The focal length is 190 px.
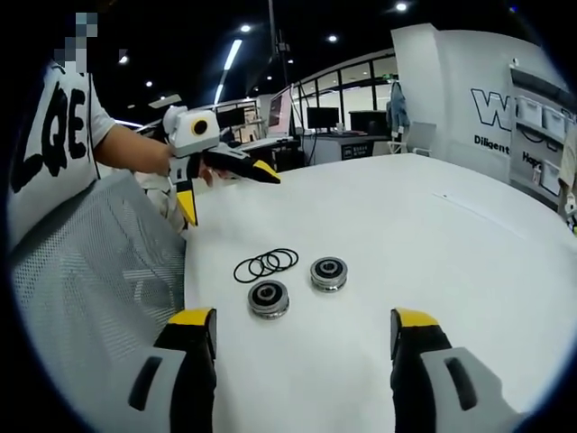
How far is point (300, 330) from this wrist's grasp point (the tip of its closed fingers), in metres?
0.055

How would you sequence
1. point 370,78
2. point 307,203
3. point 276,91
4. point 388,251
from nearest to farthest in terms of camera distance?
point 388,251, point 307,203, point 370,78, point 276,91

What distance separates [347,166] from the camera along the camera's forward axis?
694 millimetres

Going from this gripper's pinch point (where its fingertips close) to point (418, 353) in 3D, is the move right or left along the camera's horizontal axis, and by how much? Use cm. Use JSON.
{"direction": "right", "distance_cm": 6.5}

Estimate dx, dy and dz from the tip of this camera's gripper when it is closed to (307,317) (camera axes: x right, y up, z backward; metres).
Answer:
(0.007, -0.034, -0.048)

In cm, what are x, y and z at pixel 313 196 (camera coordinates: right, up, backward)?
(4.0, 6.1, -45.5)

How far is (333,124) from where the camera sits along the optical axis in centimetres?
243.8

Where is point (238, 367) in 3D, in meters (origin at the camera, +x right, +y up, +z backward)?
(-0.051, -0.129, -0.127)

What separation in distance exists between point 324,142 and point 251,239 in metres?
2.162

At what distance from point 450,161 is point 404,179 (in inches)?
73.21

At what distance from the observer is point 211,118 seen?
22.6 centimetres

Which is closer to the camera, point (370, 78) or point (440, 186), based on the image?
point (440, 186)

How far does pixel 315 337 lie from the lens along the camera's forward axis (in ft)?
0.498

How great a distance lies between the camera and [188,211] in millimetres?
259

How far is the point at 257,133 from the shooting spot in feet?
13.478

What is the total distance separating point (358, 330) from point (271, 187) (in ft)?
1.524

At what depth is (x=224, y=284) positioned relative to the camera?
0.223 m

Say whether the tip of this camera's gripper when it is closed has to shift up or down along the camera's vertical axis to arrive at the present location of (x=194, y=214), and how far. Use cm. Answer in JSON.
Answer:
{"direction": "up", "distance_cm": 7.3}

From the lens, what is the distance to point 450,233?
0.840ft

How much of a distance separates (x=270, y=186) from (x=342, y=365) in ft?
1.653

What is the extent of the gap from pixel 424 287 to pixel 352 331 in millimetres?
105

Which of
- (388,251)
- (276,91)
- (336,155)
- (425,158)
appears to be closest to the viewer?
(388,251)

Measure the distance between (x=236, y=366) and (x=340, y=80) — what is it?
4600 millimetres

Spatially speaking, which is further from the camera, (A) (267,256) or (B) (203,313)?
(A) (267,256)

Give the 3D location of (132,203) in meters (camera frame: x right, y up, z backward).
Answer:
(-0.265, 0.029, -0.224)

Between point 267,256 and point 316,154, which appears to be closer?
point 267,256

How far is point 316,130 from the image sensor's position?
2465 millimetres
